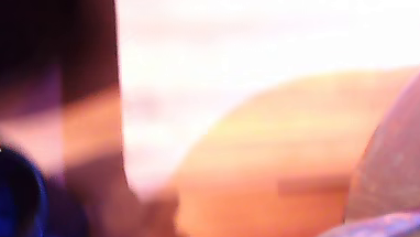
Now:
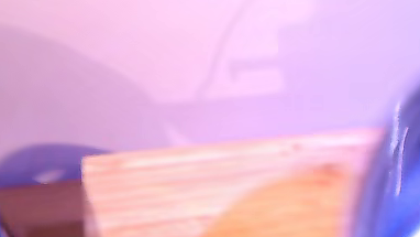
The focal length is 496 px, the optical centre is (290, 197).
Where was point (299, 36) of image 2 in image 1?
out of view
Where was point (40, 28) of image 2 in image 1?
out of view
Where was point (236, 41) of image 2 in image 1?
out of view
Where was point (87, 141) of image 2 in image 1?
out of view
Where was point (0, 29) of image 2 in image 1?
out of view
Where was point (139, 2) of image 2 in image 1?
out of view
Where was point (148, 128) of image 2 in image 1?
out of view
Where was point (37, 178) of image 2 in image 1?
out of view
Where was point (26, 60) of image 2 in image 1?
out of view
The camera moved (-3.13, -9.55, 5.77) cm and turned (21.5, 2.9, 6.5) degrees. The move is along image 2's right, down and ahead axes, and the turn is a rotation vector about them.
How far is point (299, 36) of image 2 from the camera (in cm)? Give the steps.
Same point in image 1: out of view, so can't triangulate
Depth ≈ 40.1 cm
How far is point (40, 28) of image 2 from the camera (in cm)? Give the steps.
Same point in image 1: out of view, so can't triangulate
Depth ≈ 34.0 cm
